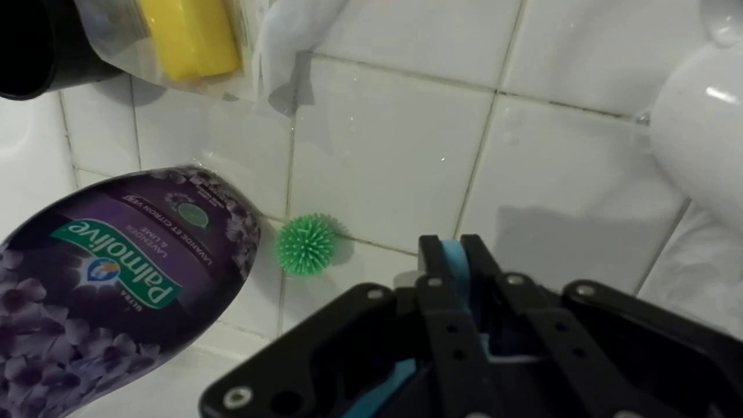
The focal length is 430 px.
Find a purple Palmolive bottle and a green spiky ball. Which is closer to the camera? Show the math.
Purple Palmolive bottle: pixel (116, 273), depth ≈ 20.0 cm
Green spiky ball: pixel (307, 245), depth ≈ 26.1 cm
Comparison: 20.0 < 26.1
Closer: purple Palmolive bottle
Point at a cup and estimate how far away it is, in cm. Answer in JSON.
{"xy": [23, 46], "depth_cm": 23.7}
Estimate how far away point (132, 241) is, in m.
0.22
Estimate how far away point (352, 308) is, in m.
0.11
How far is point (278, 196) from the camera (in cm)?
28.6
